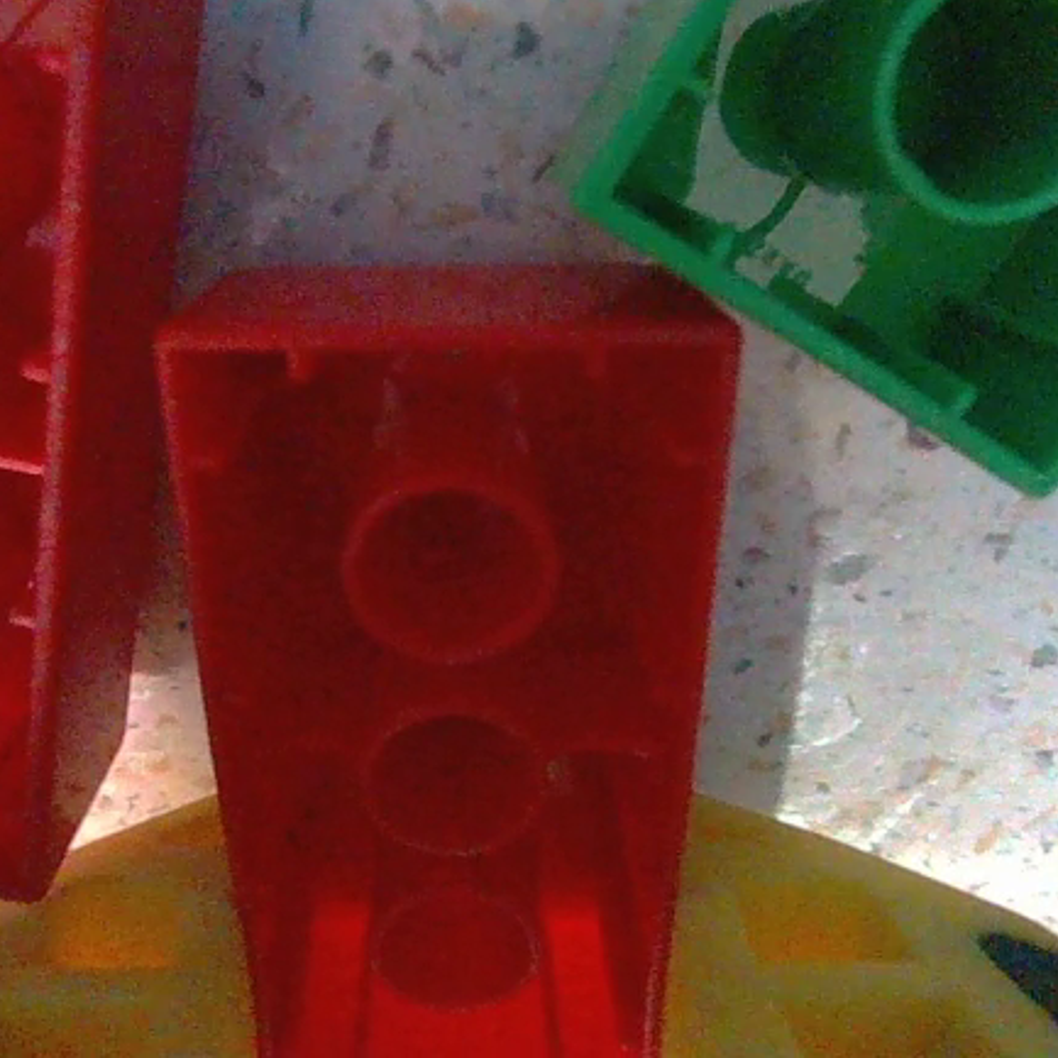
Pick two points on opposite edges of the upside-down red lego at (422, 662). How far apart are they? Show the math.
Actual size ≈ 3.1 cm
Edges: (201, 662), (702, 662)
Size in the image = 702 − 201 = 501 px
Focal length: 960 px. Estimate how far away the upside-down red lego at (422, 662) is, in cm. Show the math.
Depth = focal length × actual size / size in the image = 960 × 3.1 / 501 = 5.9 cm
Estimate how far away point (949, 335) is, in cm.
6.8
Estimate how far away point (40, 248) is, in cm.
6.4
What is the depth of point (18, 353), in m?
0.064
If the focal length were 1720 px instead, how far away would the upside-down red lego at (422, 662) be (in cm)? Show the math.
Depth = focal length × actual size / size in the image = 1720 × 3.1 / 501 = 10.6 cm
